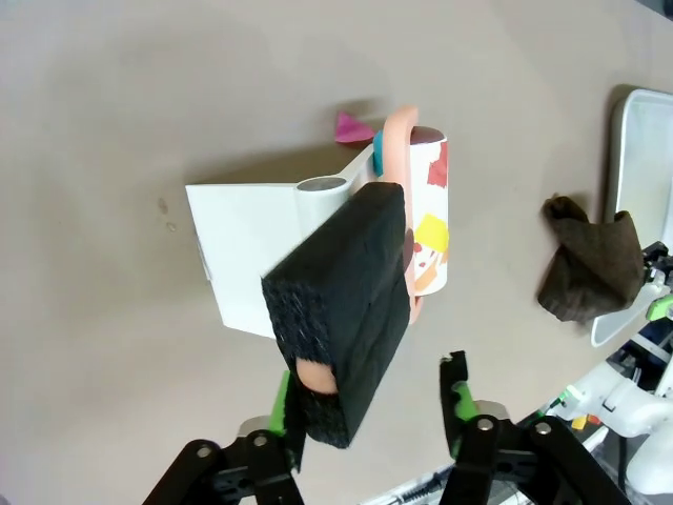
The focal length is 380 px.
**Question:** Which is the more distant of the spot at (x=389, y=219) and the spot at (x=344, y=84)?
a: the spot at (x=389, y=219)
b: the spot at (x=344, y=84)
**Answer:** b

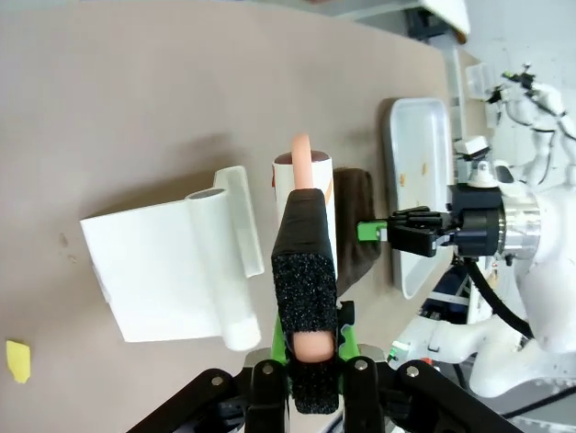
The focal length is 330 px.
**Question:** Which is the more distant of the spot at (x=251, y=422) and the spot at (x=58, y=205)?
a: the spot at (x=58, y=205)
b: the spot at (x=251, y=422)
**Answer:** a

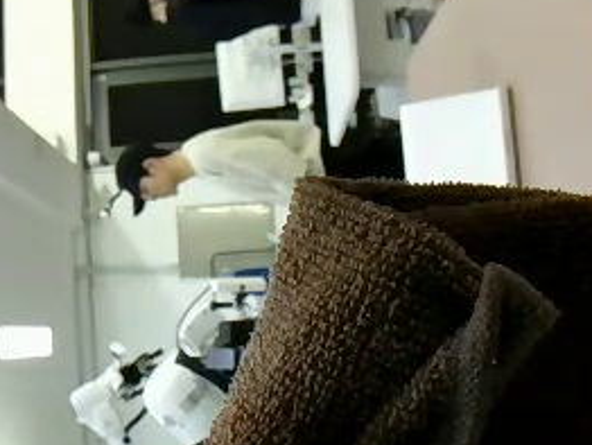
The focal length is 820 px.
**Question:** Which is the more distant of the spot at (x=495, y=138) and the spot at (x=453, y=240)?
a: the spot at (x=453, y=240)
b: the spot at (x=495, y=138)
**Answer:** b

